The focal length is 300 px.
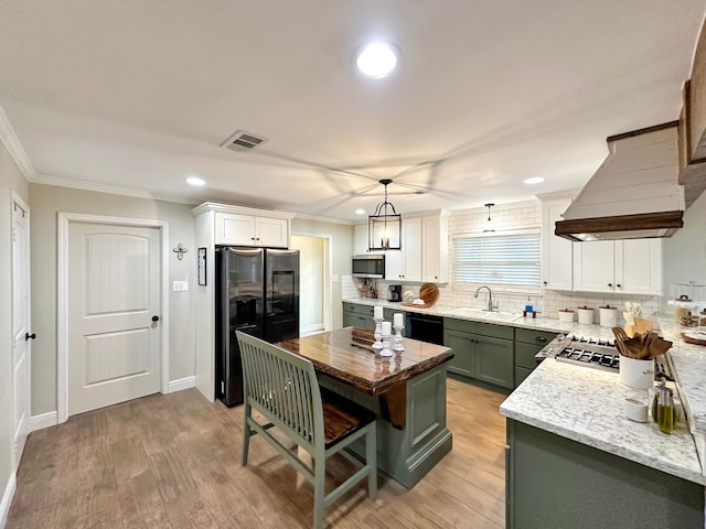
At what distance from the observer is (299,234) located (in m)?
5.03

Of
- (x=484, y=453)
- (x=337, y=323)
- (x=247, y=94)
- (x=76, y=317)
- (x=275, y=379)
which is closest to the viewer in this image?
(x=247, y=94)

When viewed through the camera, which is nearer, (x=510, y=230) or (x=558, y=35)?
(x=558, y=35)

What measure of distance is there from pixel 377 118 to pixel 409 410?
1.92 metres

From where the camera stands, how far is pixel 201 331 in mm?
3639

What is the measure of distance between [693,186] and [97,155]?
3.72m

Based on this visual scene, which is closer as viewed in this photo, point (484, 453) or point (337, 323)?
point (484, 453)

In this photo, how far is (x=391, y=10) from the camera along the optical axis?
0.97m

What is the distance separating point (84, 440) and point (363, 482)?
2527 mm

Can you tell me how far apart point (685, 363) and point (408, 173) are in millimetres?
2100

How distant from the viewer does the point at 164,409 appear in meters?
3.25

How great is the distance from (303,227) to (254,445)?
332 cm

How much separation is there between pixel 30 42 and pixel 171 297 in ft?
9.78

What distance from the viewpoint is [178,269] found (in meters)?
3.67

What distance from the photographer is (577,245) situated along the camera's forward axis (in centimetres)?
333

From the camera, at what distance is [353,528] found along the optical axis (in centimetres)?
177

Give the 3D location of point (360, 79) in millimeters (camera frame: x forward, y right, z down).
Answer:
(1326, 32, -816)

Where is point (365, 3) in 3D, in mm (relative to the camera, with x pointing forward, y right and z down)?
(944, 40, -820)

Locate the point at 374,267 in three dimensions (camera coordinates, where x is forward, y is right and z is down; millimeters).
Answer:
(5344, 383, 49)

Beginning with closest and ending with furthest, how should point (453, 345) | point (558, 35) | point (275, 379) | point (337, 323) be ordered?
point (558, 35), point (275, 379), point (453, 345), point (337, 323)

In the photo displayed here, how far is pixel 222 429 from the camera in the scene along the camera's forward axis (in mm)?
2885

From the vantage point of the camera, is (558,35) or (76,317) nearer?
(558,35)

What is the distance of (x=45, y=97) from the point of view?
1.46 meters
